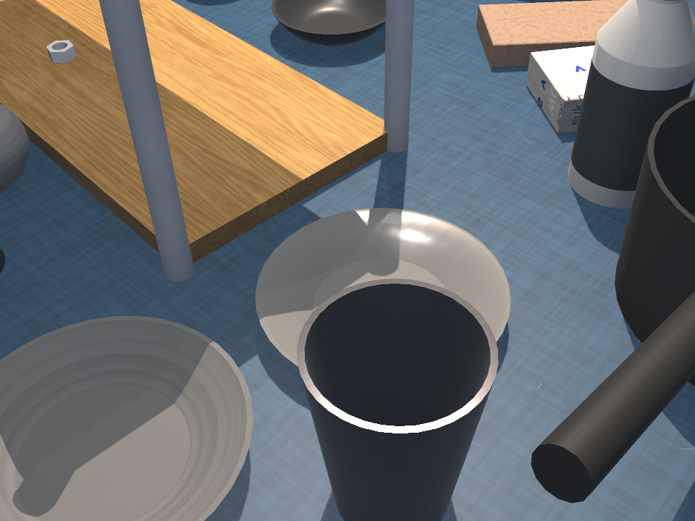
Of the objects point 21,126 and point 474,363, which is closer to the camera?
point 474,363

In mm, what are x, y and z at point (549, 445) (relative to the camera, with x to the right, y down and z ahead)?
(65, 60, 260)

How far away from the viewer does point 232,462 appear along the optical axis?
0.376 metres

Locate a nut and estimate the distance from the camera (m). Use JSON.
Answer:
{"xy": [61, 51], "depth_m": 0.651}

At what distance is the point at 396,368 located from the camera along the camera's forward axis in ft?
1.217

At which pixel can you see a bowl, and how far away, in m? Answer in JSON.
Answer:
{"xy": [331, 19], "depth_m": 0.730}

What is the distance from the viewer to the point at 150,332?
438 millimetres

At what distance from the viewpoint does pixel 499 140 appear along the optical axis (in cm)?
59.6

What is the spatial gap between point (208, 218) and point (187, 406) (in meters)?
0.138

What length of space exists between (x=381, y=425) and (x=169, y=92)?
41.0 cm

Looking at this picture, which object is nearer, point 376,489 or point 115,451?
point 376,489

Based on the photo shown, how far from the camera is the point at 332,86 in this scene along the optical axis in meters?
0.655

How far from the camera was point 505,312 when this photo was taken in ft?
1.463

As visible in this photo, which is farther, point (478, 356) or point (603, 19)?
point (603, 19)

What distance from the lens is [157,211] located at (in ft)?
1.495

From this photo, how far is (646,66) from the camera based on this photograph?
18.33 inches

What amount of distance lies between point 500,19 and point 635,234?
1.033ft

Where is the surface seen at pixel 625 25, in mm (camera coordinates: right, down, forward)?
(162, -137, 470)

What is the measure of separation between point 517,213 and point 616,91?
9.9 centimetres
